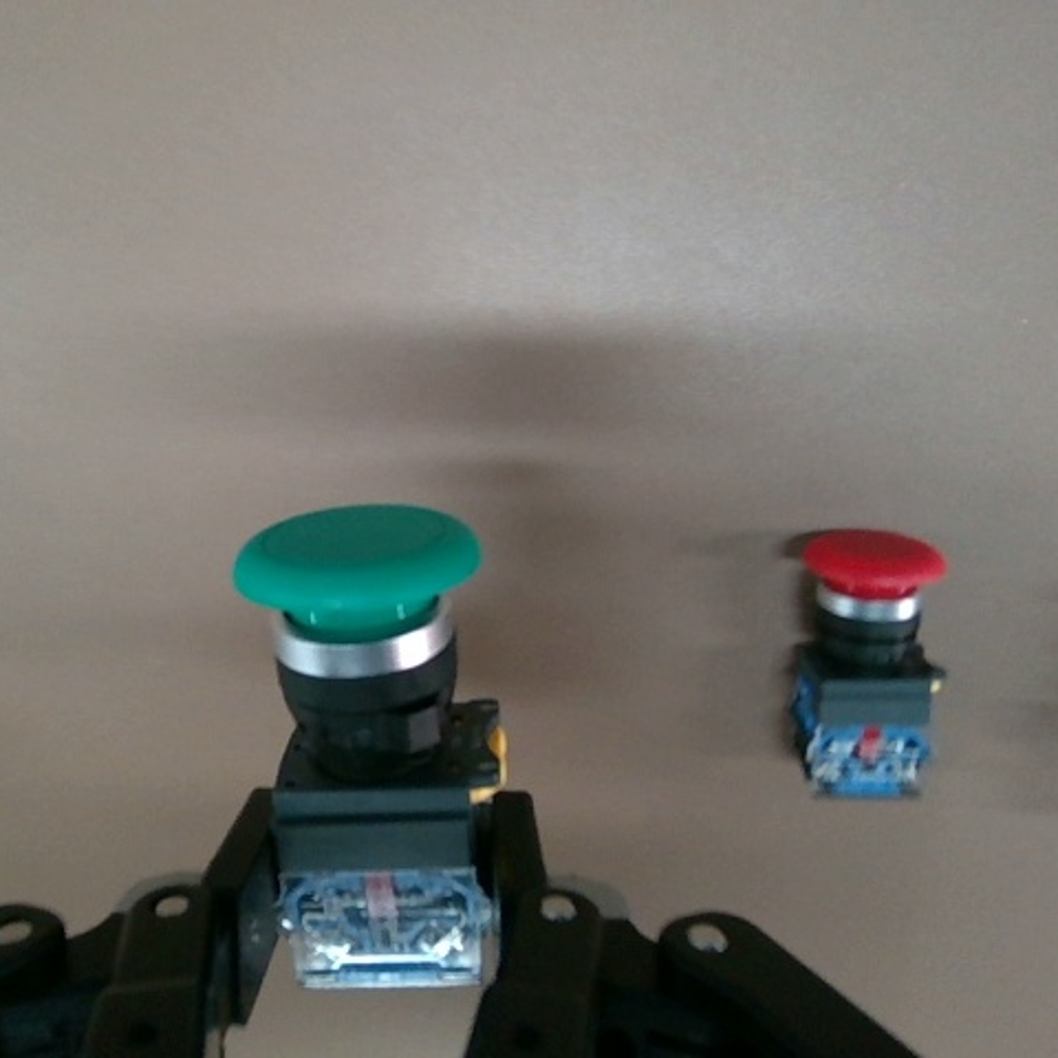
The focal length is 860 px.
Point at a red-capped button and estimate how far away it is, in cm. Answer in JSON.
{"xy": [865, 563], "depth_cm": 24.6}
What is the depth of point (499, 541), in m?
0.286
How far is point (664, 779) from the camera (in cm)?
29.9
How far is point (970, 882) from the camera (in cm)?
29.4
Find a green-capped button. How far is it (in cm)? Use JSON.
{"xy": [360, 574], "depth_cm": 13.0}
